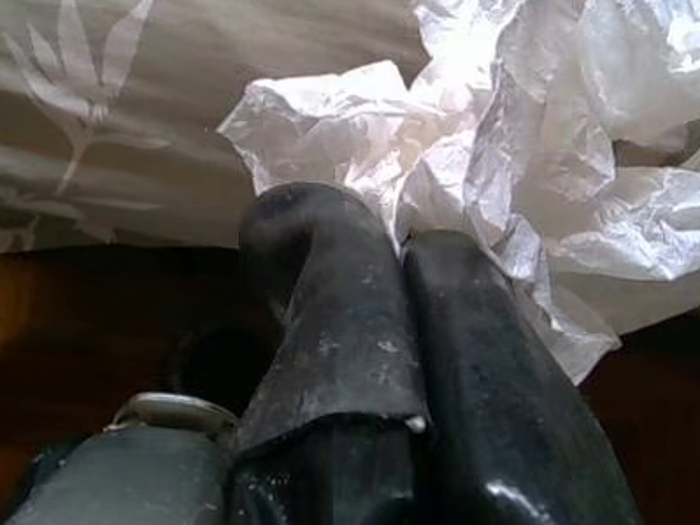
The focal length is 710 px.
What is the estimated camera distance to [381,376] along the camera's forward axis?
0.06 meters

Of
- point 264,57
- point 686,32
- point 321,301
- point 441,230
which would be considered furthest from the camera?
point 264,57

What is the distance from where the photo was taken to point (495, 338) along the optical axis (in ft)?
0.21

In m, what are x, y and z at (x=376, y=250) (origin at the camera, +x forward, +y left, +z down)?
(0.080, -0.003, -0.001)

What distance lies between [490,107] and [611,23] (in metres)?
0.03

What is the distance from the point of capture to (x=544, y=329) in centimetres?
10.7

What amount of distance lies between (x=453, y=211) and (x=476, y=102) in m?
0.02

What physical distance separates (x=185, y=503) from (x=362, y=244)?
3.3 cm

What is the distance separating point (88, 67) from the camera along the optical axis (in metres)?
0.24

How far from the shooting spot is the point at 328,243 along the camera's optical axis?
80 mm

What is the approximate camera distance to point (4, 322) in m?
0.66

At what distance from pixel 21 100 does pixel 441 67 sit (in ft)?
0.62

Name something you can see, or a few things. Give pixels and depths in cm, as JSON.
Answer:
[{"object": "crumpled white tissue", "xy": [621, 95], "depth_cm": 11.4}]

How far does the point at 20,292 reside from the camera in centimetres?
65.6

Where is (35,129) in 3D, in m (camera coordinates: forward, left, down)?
(0.256, 0.114, -0.048)

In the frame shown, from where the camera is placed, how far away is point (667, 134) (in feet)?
0.39

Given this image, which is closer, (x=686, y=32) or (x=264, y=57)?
(x=686, y=32)

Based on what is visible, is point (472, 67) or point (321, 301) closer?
point (321, 301)
